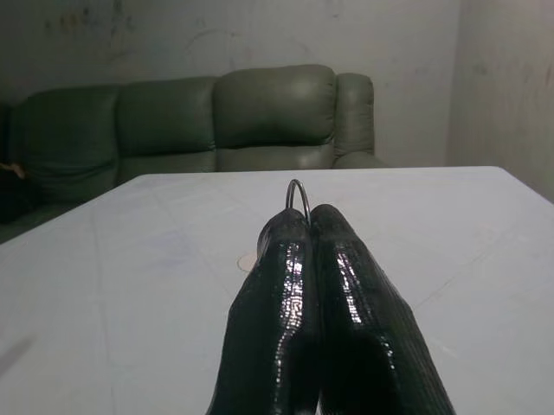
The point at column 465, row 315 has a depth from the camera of 28.6 cm.
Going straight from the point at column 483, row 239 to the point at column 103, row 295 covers 41.5 cm.
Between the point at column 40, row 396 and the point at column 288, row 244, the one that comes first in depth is the point at column 288, row 244.
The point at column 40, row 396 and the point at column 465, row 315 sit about 31.7 cm from each other.
